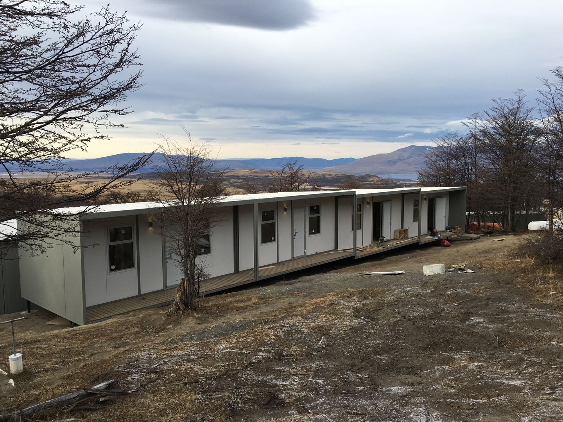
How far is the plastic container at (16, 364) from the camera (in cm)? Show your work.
Opposite edges: (15, 353), (17, 374)
Physical size ≈ 27.2 cm
Apparent size = sqrt((17 - 15)^2 + (374 - 353)^2) = 21 px
Focal length ≈ 410 px
Distance = focal length * physical size / apparent size = 410 * 27.2 / 21 = 531.0 cm
